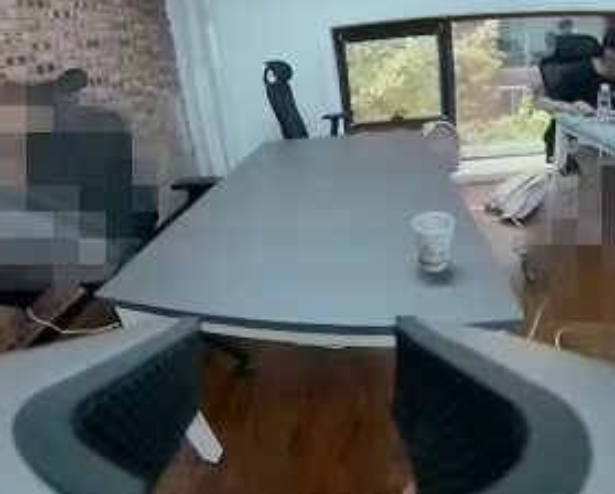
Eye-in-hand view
Which is more close to camera, the point at column 437, row 82 or the point at column 133, row 62?
the point at column 133, row 62
Which is more close to camera, the point at column 475, row 78 or the point at column 547, row 237?
the point at column 547, row 237
Which is more close to camera, the point at column 175, row 148 or the point at column 281, row 100?
the point at column 281, row 100
What is the distance between the camera and the point at column 40, row 34 (m)?
~1.17 m
